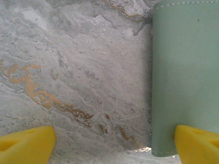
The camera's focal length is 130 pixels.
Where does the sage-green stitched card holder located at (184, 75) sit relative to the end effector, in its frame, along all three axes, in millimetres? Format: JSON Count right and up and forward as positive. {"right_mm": 46, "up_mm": 38, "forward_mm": 12}
